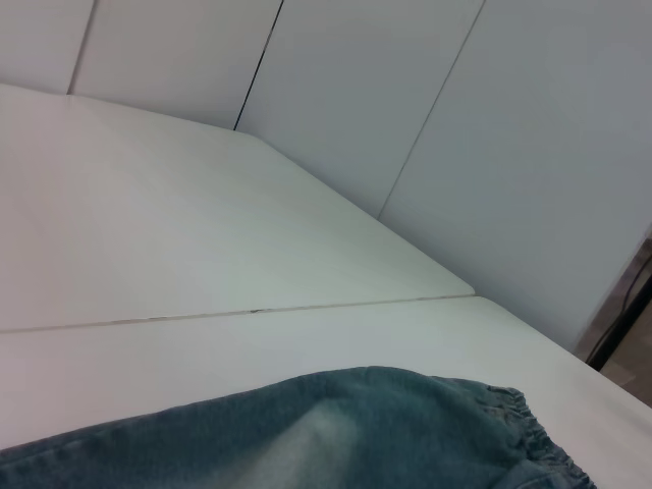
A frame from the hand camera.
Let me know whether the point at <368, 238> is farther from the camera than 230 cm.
No
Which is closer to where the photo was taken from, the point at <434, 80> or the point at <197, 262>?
Closer: the point at <197, 262>
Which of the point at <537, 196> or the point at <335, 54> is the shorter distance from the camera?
The closer one is the point at <537, 196>.
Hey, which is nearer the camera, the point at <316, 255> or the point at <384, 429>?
The closer one is the point at <384, 429>.
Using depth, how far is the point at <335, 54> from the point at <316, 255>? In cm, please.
That's roughly 52.1 cm.
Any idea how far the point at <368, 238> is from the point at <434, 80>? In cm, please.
My estimate is 29.9 cm.
